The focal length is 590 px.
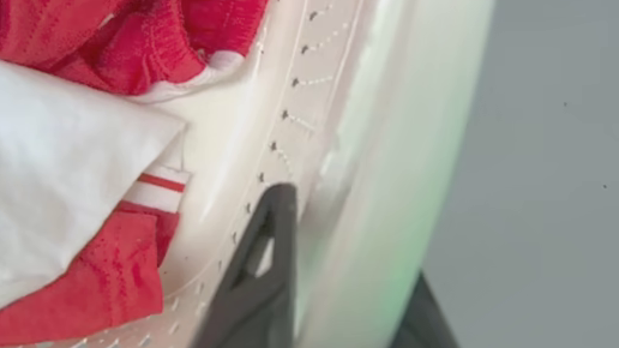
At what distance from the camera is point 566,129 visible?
40.8cm

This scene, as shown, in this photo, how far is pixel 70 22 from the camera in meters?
0.230

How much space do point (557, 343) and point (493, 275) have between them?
66 mm

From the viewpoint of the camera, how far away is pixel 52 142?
230mm

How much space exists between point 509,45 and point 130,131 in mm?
276

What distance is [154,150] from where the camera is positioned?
0.813 ft

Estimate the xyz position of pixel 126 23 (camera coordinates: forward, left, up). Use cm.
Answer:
(25.3, 7.9, 6.5)

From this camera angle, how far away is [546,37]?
405mm

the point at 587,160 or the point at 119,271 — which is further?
the point at 587,160

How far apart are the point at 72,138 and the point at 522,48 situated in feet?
0.999

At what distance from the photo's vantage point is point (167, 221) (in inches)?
9.97

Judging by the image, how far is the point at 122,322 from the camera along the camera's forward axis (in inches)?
9.02

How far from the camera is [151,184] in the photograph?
0.833 feet

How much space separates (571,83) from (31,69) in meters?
0.340

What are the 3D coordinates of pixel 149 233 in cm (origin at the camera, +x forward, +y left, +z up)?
(24.1, 6.6, -2.4)

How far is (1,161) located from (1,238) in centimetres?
2.9

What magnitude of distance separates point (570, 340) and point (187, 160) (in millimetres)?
307

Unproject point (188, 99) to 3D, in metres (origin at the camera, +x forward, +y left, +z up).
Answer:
(0.263, 0.054, 0.034)

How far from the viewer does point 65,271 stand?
228 millimetres

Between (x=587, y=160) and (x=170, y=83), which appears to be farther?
(x=587, y=160)
